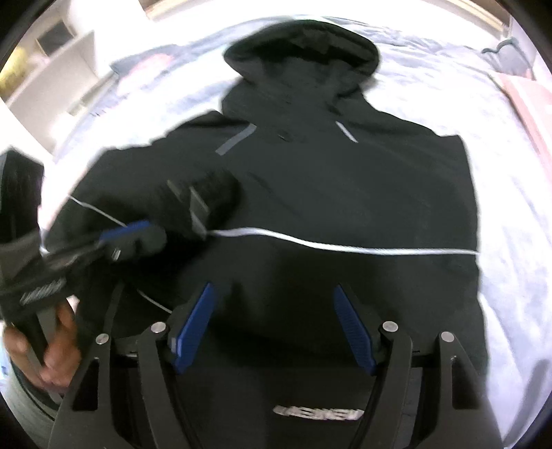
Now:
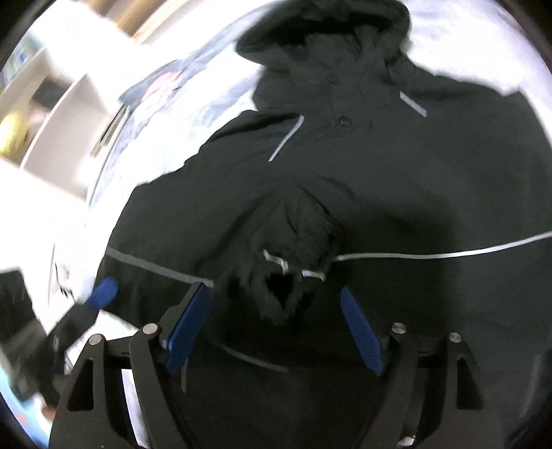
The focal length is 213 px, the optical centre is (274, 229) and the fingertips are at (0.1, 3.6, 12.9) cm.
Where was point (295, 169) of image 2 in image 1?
[234, 164]
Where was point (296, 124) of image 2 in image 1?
[245, 130]
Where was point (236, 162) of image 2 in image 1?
[190, 150]
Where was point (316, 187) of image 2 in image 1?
[245, 180]
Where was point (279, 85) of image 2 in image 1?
[245, 95]
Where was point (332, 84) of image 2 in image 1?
[285, 103]
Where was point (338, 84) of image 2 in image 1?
[291, 104]
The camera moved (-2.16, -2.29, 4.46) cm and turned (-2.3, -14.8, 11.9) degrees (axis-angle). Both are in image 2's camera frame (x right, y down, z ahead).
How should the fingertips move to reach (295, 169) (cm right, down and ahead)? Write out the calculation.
Same point in image 1: (234, 164)
Lens distortion: too large to triangulate
Depth by eye ≈ 19.0 cm
Right of the camera ≈ 2.0 cm
Down from the camera ≈ -5.5 cm
From the fingertips = (right, down, depth) - fingertips = (2.0, -5.5, 19.0) - (0.1, 3.6, 12.9) = (1.9, -9.1, 6.1) cm
Between the fingers? no
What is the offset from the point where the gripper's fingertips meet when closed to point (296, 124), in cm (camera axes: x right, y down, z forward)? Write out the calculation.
Same point in image 1: (245, 130)
Lens distortion: too large to triangulate
Depth by eye ≈ 20.7 cm
Right of the camera ≈ 2.4 cm
Down from the camera ≈ -11.2 cm
From the fingertips = (right, down, depth) - fingertips = (2.4, -11.2, 20.7) - (0.1, 3.6, 12.9) = (2.3, -14.8, 7.8) cm
Between the fingers? no
